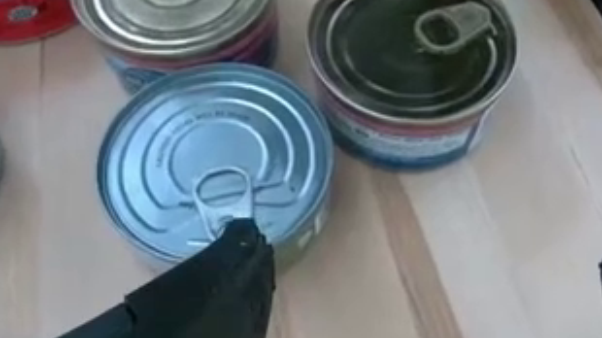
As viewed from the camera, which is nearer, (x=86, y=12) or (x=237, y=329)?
(x=237, y=329)

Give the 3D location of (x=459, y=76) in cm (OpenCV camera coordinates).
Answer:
(6.2, -3.6, 23.9)

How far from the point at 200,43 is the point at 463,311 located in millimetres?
150

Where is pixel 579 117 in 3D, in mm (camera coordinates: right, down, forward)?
(129, -24, 278)

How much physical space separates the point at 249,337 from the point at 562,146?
0.220m

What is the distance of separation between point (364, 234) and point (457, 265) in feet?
0.129

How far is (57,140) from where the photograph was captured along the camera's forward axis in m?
0.287

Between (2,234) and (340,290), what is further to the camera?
(2,234)

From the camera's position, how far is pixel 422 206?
0.260 meters

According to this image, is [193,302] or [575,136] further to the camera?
[575,136]

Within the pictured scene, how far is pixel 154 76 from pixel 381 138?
101mm

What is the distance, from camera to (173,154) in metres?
0.241

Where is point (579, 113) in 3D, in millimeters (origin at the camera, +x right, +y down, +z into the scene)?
(130, -26, 279)

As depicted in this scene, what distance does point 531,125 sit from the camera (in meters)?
0.277

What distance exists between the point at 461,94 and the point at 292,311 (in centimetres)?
10.5

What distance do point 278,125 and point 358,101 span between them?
0.104ft

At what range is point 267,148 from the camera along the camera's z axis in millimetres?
241

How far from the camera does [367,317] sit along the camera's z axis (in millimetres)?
239

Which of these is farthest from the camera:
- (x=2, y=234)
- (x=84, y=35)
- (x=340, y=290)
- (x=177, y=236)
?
(x=84, y=35)

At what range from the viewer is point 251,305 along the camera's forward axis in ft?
0.304

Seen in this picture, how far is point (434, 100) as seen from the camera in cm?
23.6

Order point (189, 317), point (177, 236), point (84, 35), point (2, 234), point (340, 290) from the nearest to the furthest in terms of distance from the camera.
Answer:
1. point (189, 317)
2. point (177, 236)
3. point (340, 290)
4. point (2, 234)
5. point (84, 35)

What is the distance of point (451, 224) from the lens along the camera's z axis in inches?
10.06
